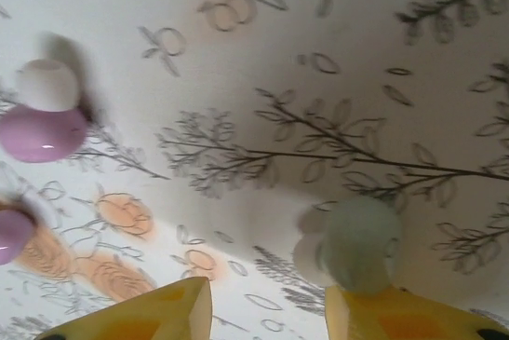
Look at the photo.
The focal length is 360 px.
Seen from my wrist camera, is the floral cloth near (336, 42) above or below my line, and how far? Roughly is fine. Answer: Up: 6 cm
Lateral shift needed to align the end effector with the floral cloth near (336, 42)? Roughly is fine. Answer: Right: 1 cm
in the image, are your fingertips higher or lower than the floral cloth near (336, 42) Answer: Lower
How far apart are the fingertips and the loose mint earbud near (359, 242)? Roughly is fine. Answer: 3 cm
